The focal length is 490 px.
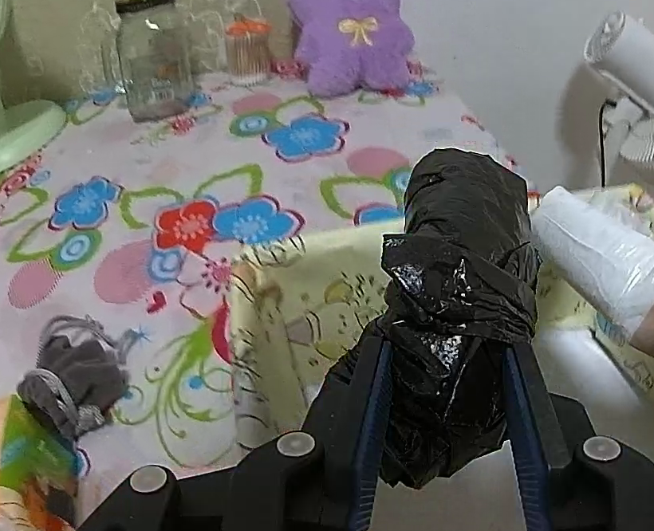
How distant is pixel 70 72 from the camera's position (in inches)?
23.54

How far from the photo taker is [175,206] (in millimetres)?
395

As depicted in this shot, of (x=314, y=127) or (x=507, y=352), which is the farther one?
(x=314, y=127)

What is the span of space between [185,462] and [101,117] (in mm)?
475

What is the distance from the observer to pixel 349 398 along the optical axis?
9.9 cm

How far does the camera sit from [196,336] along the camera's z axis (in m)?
0.29

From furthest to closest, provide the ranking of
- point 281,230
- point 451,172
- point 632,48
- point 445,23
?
1. point 445,23
2. point 632,48
3. point 281,230
4. point 451,172

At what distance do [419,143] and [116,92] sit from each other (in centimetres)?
44.1

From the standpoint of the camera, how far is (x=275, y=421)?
0.15 metres

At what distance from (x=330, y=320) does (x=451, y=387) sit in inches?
4.22

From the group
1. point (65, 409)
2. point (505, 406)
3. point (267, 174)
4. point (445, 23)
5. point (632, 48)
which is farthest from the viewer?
point (445, 23)

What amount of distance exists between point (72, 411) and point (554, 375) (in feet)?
0.84

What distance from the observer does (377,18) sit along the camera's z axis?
50.5 centimetres

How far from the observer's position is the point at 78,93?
2.036ft

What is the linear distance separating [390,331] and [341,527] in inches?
2.20

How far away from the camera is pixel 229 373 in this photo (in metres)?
0.27

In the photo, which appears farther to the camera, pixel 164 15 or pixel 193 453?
pixel 164 15

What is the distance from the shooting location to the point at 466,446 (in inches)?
4.54

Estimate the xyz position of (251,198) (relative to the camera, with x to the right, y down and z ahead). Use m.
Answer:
(-0.062, -0.052, 0.393)

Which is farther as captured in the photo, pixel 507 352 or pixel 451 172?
pixel 451 172

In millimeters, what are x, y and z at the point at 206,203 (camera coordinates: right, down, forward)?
(-100, -48, 394)

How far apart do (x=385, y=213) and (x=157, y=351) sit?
0.19 meters

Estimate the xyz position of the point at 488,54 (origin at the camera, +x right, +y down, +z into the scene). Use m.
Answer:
(0.239, -0.327, 0.678)
